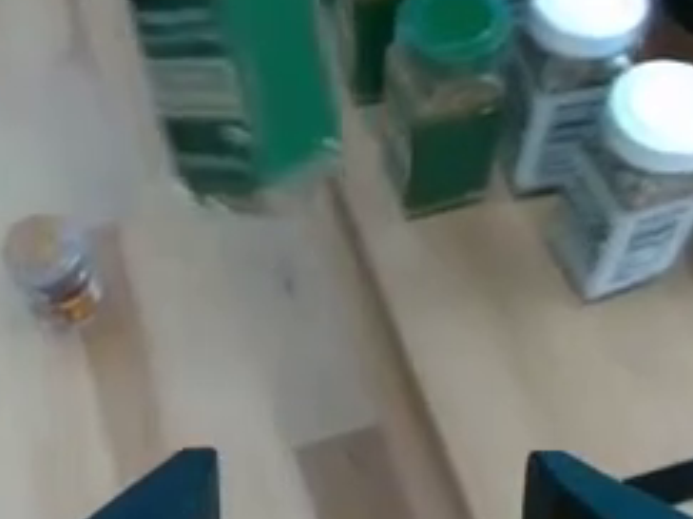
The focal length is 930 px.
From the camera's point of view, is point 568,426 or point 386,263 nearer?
point 568,426

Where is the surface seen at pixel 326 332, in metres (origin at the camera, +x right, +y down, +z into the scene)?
(-0.011, 0.038, 0.473)

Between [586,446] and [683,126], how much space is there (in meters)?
0.136

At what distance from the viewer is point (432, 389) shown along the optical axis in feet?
1.337

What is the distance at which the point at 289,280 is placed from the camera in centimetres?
49.0

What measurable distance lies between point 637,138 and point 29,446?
0.308 meters

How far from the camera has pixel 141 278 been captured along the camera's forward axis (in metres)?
0.492

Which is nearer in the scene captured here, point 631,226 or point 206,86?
point 206,86

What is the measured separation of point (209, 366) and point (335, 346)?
0.211ft

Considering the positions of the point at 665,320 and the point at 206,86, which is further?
the point at 665,320

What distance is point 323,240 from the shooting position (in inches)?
19.83

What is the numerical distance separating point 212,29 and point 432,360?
20.5 centimetres

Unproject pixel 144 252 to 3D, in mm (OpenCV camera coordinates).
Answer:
(-111, -3, 500)

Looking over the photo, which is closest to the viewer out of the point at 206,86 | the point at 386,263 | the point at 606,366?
the point at 206,86

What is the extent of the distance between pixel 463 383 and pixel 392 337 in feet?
0.230

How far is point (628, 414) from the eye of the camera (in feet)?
1.309

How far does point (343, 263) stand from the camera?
0.496 metres

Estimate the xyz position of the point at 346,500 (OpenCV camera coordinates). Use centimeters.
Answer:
(0.0, 11.3, 42.5)

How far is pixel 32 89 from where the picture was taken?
1.859ft

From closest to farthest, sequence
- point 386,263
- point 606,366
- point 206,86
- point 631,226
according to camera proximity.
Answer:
point 206,86 < point 631,226 < point 606,366 < point 386,263

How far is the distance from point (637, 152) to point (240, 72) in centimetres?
16.1

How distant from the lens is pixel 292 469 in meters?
0.434

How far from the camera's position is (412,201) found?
44.4cm
